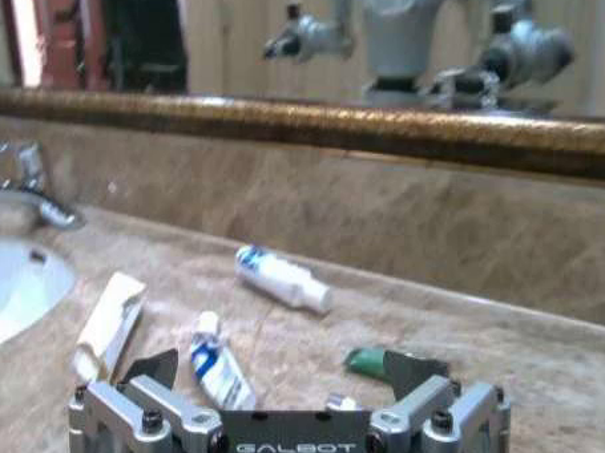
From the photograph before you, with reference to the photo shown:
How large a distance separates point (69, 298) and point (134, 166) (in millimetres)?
229

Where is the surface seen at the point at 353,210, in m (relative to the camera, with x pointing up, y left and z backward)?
(0.016, -0.066, -0.590)

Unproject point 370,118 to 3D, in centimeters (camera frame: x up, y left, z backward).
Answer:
(10.2, -8.4, -55.3)

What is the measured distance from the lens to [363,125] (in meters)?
0.558

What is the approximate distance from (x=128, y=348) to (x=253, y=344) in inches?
5.59

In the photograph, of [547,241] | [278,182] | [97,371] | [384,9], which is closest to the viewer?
[97,371]

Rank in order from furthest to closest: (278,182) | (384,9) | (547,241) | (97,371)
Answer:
(384,9), (278,182), (547,241), (97,371)

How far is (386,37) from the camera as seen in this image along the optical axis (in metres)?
1.312

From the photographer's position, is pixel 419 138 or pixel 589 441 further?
pixel 419 138

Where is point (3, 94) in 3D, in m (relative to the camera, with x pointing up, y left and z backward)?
(0.204, 0.619, -0.828)

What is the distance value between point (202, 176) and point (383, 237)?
28.9cm

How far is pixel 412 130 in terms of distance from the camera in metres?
0.535

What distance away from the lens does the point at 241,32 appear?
2637 millimetres

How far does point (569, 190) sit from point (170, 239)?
54.4 centimetres

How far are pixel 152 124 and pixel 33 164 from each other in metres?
0.231

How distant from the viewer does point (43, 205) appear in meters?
0.724

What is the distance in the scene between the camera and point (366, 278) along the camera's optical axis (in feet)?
1.937

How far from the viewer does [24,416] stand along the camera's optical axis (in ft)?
1.273

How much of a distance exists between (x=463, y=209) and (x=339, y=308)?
0.566 feet

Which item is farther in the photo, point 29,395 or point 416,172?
point 416,172

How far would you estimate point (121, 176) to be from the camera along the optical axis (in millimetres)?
742

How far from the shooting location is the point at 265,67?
2501 millimetres

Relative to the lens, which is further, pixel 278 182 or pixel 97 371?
pixel 278 182
